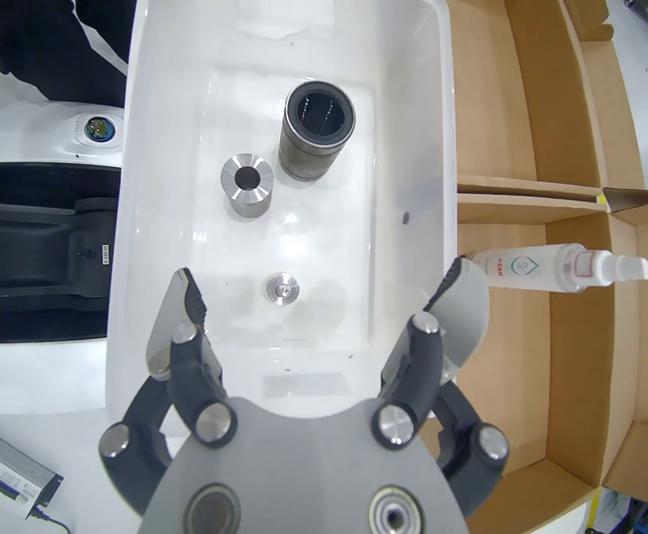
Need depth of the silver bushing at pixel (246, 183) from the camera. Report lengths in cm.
18.4 cm

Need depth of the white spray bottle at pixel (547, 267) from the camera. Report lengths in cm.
18.2 cm

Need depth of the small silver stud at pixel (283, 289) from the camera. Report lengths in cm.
22.7 cm

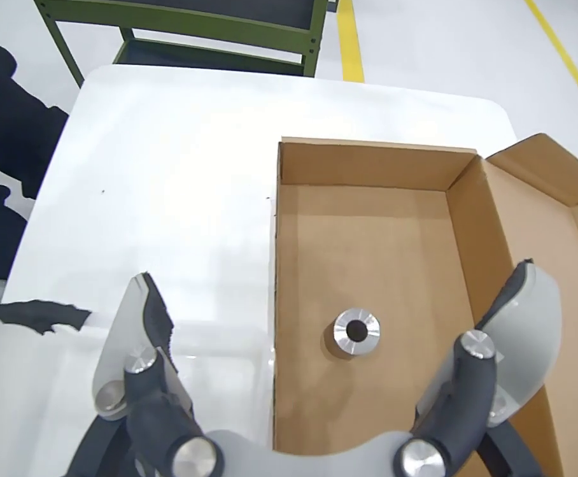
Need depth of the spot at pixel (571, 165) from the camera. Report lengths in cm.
29.9 cm

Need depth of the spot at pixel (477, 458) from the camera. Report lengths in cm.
23.4 cm

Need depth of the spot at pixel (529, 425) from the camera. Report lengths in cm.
21.0 cm

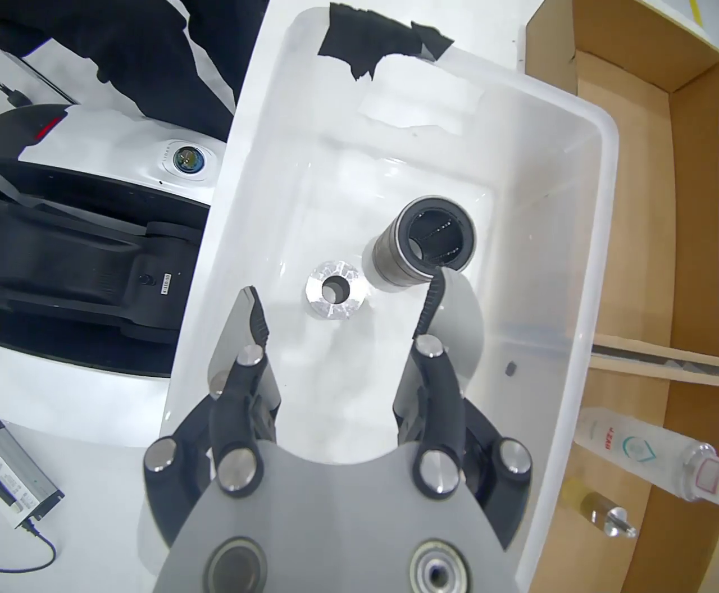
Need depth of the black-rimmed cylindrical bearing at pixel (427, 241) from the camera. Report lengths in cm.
20.2 cm

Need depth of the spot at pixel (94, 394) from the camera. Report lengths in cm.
40.5 cm

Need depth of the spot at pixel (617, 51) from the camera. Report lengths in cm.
24.3 cm

